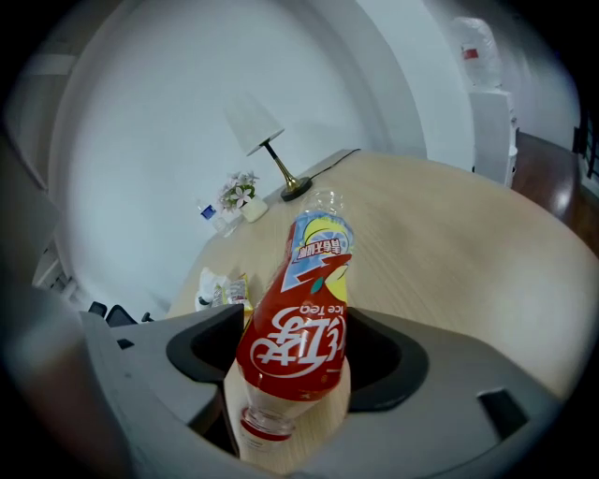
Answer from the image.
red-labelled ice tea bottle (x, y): (298,338)
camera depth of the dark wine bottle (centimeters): not in frame
